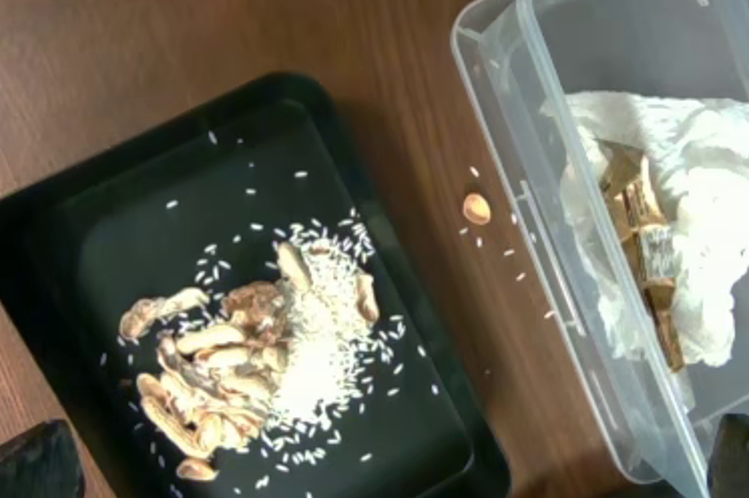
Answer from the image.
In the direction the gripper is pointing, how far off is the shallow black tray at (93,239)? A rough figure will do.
10 in

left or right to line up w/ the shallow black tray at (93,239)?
left

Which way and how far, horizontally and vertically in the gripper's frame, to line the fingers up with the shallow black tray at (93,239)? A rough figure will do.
left by 7 in, down by 4 in

